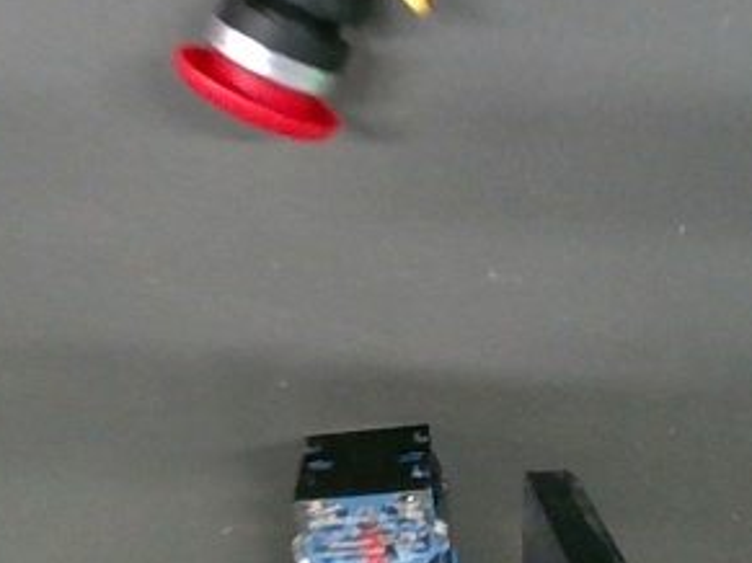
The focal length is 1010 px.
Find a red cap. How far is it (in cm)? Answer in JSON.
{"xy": [233, 89], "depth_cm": 20.8}
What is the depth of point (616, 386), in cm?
25.1
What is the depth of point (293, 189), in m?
0.245
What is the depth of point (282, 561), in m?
0.277
